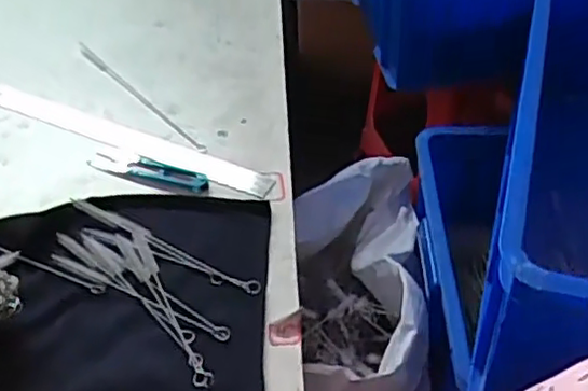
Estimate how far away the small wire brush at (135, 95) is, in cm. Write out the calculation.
Edge pixels: (78, 45), (204, 152)
Real size across the line of sight ≈ 18.2 cm
Size in pixels = sqrt((204 - 78)^2 + (152 - 45)^2) = 165 px
Focal length ≈ 720 px
Depth = focal length * real size / size in pixels = 720 * 18.2 / 165 = 79.4 cm
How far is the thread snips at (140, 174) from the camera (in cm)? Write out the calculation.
Edge pixels: (96, 154), (209, 187)
Real size across the line of sight ≈ 11.1 cm
Size in pixels = sqrt((209 - 96)^2 + (187 - 154)^2) = 118 px
Depth = focal length * real size / size in pixels = 720 * 11.1 / 118 = 67.7 cm
